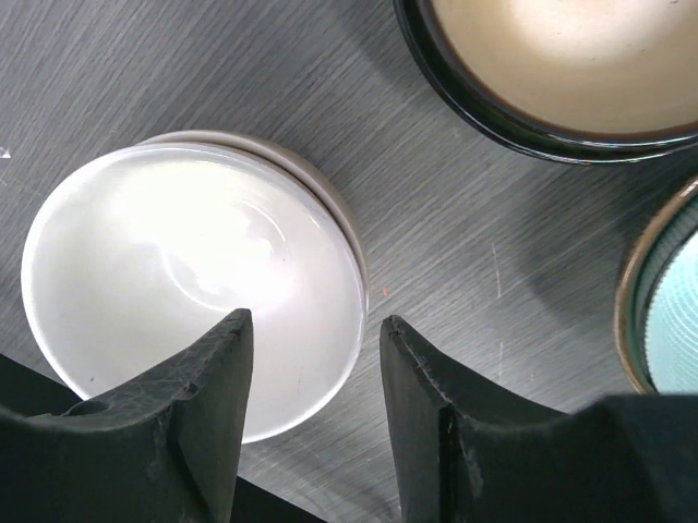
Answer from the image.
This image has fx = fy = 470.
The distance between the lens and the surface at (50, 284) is six inches.
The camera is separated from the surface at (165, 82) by eight inches.
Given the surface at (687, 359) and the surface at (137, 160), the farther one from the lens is the surface at (687, 359).
